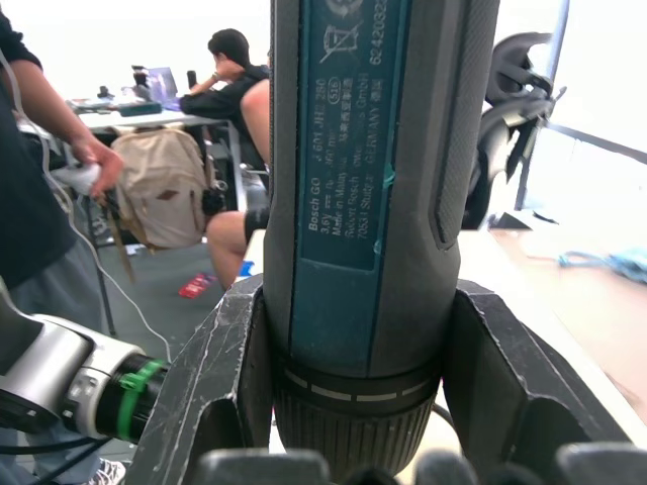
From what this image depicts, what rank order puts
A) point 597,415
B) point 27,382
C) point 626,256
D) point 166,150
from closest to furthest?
1. point 597,415
2. point 27,382
3. point 626,256
4. point 166,150

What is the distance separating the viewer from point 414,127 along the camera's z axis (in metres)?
0.058

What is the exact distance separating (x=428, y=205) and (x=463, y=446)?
0.048m

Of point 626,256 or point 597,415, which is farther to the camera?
point 626,256

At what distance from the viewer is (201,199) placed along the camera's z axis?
4.269 feet

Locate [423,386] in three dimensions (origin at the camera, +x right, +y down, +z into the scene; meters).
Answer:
(0.018, 0.028, 0.077)

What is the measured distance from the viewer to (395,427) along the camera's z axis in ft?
0.255

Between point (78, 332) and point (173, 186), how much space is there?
1.028 meters

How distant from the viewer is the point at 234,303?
2.94 inches

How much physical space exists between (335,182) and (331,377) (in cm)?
3.5

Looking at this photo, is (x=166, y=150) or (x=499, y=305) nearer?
(x=499, y=305)

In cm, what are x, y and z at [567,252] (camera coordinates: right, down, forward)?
(37.0, 1.6, 61.4)

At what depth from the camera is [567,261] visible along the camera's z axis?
1.922ft

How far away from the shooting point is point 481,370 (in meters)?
0.067

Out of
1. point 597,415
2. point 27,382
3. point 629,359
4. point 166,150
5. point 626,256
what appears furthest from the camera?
point 166,150

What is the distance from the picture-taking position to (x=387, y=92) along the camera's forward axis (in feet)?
0.185

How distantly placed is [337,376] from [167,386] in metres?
0.029

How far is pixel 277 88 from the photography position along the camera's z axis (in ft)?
0.204

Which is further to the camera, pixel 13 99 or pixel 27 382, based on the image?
pixel 13 99

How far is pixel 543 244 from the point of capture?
63.8 centimetres

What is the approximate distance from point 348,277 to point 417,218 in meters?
0.014

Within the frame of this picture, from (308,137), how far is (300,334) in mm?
34

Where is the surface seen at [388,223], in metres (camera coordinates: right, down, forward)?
(0.009, -0.003, 0.061)
